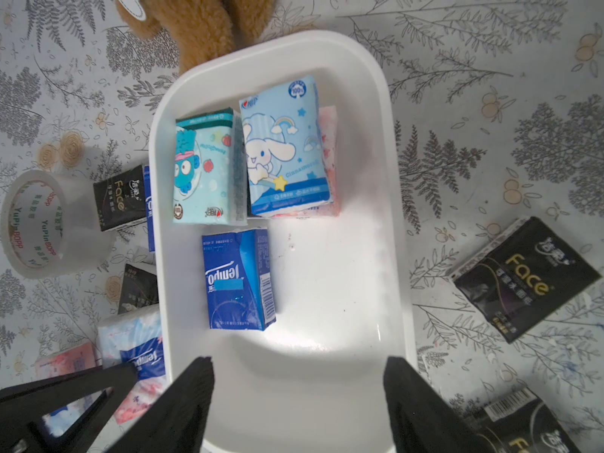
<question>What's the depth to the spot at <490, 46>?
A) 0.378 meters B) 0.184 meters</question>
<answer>B</answer>
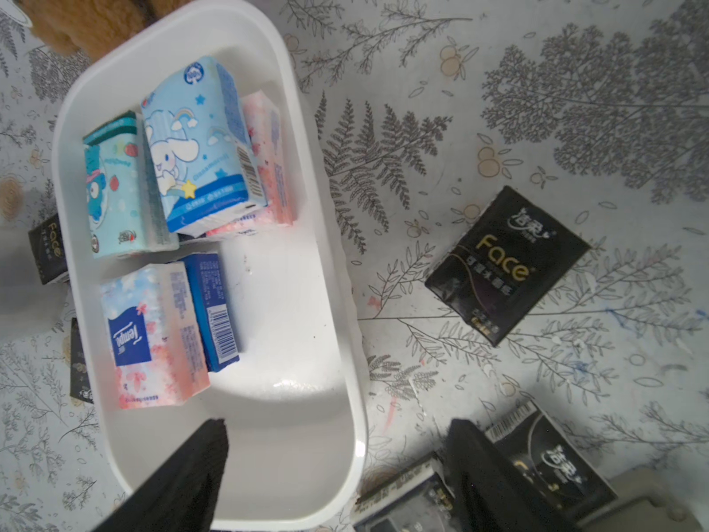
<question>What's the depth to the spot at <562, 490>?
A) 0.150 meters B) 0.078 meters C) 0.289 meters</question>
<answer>A</answer>
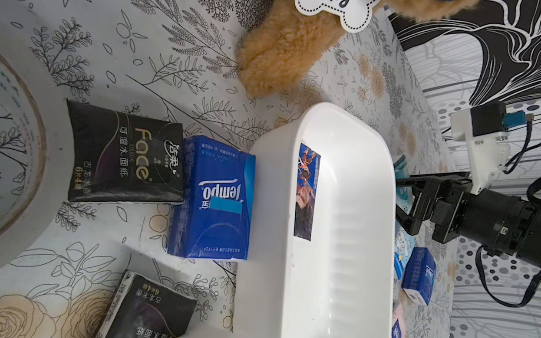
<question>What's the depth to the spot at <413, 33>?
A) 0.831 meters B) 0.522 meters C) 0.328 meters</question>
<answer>B</answer>
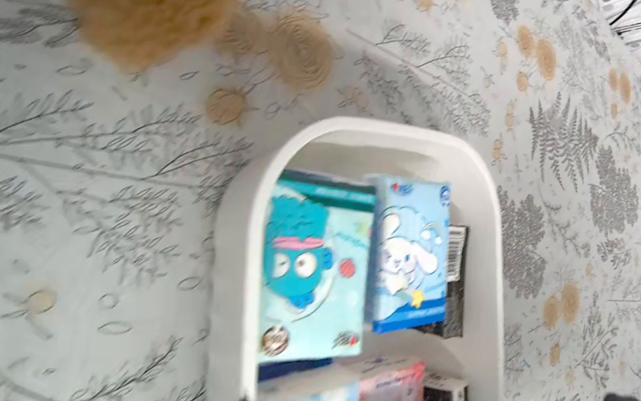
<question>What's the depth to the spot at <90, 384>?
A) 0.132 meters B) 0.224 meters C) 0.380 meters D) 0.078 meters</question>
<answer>B</answer>
